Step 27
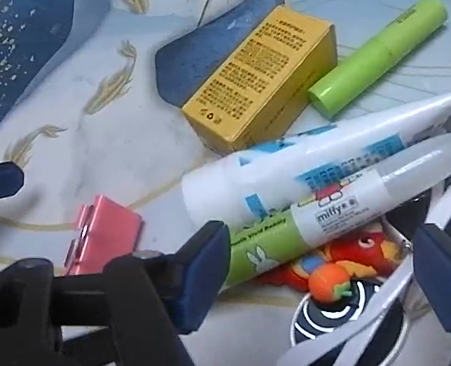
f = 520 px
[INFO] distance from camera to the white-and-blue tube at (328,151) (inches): 7.3
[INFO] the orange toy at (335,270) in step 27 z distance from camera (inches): 7.4
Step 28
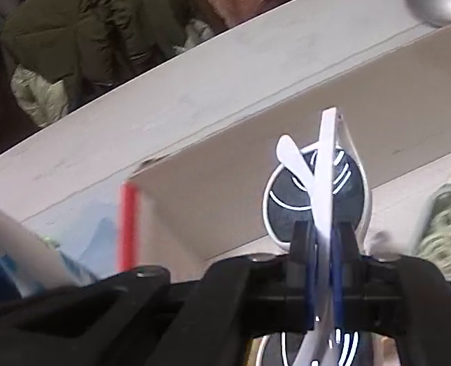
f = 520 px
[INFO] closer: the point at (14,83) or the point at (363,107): point at (363,107)
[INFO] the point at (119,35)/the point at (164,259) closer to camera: point at (164,259)
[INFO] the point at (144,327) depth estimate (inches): 3.3
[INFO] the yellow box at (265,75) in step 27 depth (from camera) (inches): 8.6
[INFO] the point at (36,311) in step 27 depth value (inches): 3.0
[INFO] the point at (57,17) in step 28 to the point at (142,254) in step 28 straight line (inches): 45.4
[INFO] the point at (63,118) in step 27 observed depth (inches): 11.3
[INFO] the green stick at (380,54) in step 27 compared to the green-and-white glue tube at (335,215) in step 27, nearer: green-and-white glue tube
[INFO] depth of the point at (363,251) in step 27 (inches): 7.3
